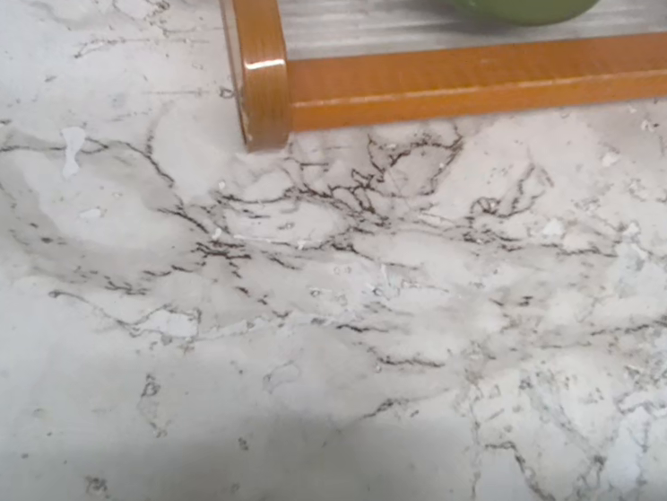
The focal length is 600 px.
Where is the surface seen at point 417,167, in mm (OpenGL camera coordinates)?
(26, 24, -184)

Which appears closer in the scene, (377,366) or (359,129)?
(377,366)

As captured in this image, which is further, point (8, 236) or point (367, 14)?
point (367, 14)

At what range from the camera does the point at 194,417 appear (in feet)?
0.48

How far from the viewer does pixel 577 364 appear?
0.544 ft

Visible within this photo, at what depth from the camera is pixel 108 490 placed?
0.453 feet

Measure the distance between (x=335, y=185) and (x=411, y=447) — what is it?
72mm

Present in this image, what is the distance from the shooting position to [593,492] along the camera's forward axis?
0.15 metres

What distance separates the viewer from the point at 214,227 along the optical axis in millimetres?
167

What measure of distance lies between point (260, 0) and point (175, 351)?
0.280 feet

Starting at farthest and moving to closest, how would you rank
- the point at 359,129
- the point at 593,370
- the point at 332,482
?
the point at 359,129
the point at 593,370
the point at 332,482

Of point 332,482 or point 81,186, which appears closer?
point 332,482

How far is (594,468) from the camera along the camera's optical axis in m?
0.15

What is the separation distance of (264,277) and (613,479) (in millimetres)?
102

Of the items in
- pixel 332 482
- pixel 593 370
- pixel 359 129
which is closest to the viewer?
pixel 332 482

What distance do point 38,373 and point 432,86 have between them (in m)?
0.12

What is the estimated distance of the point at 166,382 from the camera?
149 millimetres

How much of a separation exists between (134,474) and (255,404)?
0.03 metres

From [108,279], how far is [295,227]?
52 millimetres

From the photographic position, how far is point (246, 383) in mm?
152

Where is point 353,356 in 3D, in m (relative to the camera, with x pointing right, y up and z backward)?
(0.005, -0.026, -0.158)

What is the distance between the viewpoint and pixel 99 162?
17.0cm

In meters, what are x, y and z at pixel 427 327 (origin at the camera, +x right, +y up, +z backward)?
(0.026, -0.020, -0.164)
